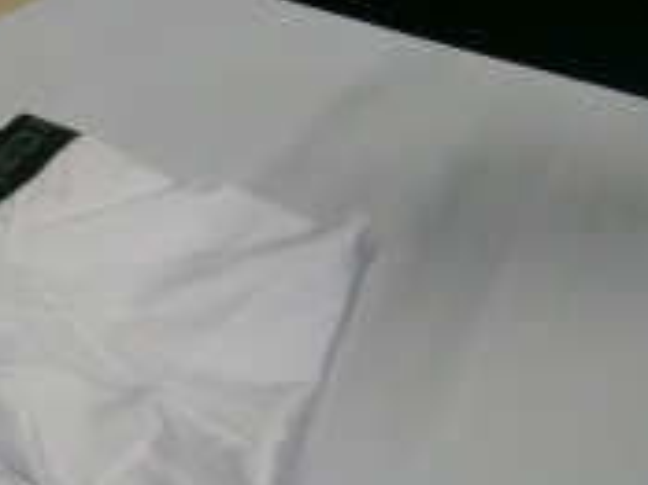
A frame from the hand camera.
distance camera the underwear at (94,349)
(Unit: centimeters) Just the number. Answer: 31.0
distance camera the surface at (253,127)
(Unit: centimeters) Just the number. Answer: 48.7
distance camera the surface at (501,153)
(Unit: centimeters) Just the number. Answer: 50.5
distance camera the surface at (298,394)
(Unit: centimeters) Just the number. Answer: 31.5
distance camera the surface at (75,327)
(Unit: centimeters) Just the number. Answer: 31.9
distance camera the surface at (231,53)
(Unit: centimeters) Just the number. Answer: 56.5
